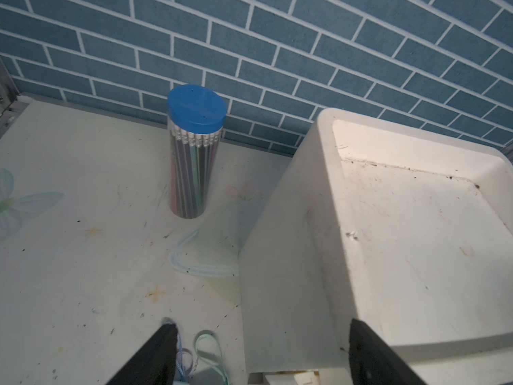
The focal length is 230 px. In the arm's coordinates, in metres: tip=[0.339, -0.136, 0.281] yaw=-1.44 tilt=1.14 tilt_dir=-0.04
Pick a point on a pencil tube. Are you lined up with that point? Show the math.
Pencil tube: at (195, 161)
Going straight down, the gripper lands at: (192, 363)
Error right in the picture ≈ -0.046 m
Error up in the picture ≈ 0.197 m
Picture right, in the arm's axes = (cos(yaw), sin(yaw)) = (cos(-1.44), sin(-1.44)) = (0.130, -0.991)
Picture up, in the arm's axes = (-sin(yaw), cos(yaw)) = (0.991, 0.130)
Move = error right × picture right + error up × picture up = -0.046 × (0.130, -0.991) + 0.197 × (0.991, 0.130) = (0.189, 0.071) m
Goal = tip + move = (0.339, -0.136) + (0.189, 0.071) = (0.528, -0.065) m
Distance to move = √(0.189² + 0.071²) = 0.202 m
Lined up (within 0.02 m)? 0.202 ≥ 0.02, so no
